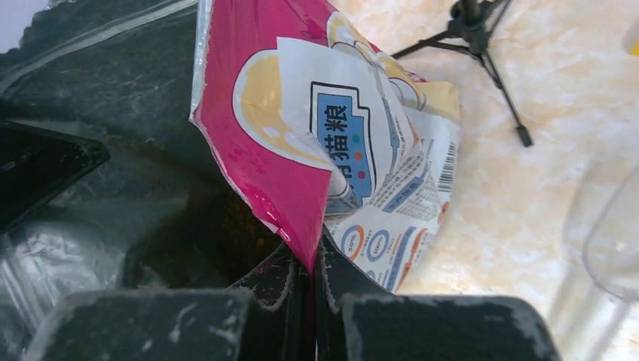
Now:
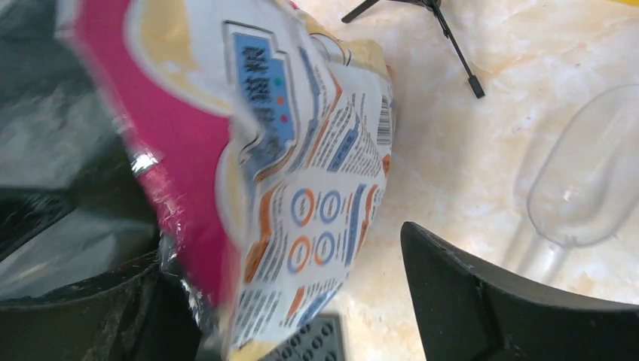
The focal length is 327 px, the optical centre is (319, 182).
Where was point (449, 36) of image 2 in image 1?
[499, 85]
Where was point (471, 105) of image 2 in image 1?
[518, 153]
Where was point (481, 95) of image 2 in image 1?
[530, 144]
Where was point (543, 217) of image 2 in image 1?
[597, 267]
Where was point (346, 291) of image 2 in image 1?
hidden
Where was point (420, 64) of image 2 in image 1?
[463, 109]
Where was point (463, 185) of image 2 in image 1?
[511, 231]
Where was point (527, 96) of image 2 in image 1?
[575, 148]
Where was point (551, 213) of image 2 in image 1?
[604, 263]
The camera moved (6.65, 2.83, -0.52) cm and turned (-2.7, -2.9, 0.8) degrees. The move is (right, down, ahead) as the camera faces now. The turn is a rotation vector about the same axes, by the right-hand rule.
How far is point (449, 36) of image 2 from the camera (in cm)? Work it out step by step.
In image 1: (499, 85)
Lens distortion: small
Without the rotation = (499, 85) rotated by (2.7, 2.9, -0.8) degrees = (523, 62)
Parallax in x = 523 − 449 = 74 px
Pixels from centre = 523 − 319 = 204 px
Depth = (focal length × move right − pixels from centre × move ahead) / parallax = (327 × 6.65 − 204 × (-0.52)) / 74 = (2174.55 − (-106.08)) / 74 = 2280.63 / 74 = 30.8 cm
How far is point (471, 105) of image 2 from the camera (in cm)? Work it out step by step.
In image 1: (518, 153)
Lens distortion: small
Without the rotation = (518, 153) rotated by (2.7, 2.9, -0.8) degrees = (542, 133)
Parallax in x = 542 − 471 = 71 px
Pixels from centre = 542 − 319 = 223 px
Depth = (focal length × move right − pixels from centre × move ahead) / parallax = (327 × 6.65 − 223 × (-0.52)) / 71 = (2174.55 − (-115.96)) / 71 = 2290.51 / 71 = 32.3 cm
